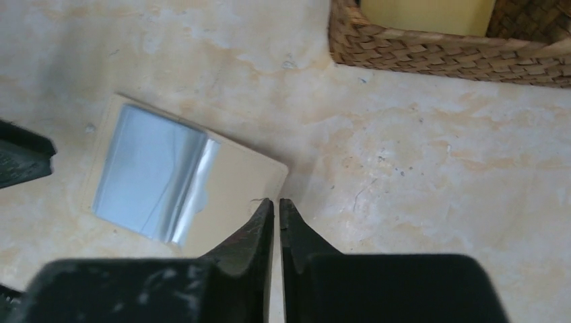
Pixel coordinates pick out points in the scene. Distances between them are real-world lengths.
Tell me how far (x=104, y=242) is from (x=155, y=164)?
0.296ft

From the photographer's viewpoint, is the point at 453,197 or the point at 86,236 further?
the point at 86,236

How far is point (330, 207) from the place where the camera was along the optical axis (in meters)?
0.23

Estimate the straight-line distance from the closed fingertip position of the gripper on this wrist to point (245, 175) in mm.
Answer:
86

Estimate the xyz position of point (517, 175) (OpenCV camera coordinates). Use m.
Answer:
(0.178, 0.010, 0.221)

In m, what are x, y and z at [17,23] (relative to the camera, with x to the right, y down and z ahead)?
(-0.216, -0.113, 0.233)

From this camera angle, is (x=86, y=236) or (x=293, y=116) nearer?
(x=293, y=116)

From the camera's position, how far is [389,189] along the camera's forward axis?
0.23 meters

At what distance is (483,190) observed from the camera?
224mm

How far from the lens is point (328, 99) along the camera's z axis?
8.80 inches

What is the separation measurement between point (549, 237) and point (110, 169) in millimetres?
348

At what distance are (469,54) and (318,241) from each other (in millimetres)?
139

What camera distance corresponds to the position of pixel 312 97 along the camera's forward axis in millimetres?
224

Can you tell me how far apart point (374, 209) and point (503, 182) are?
0.10 meters

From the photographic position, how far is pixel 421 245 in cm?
23.2

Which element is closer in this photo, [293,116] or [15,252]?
[293,116]

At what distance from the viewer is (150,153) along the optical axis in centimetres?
22.6

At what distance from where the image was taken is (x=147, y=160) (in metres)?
0.23

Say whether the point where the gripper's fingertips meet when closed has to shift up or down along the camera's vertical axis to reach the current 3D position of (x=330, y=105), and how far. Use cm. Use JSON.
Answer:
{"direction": "up", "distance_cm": 6.5}

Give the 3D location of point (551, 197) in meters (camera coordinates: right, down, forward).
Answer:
(0.204, 0.026, 0.221)

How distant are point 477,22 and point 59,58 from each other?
1.046ft

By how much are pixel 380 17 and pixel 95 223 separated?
0.930ft

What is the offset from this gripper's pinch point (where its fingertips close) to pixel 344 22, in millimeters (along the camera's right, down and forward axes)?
(35, -96, 6)

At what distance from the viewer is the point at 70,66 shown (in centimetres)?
23.4

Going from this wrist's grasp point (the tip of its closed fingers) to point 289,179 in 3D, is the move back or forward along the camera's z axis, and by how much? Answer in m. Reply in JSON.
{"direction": "forward", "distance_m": 0.084}
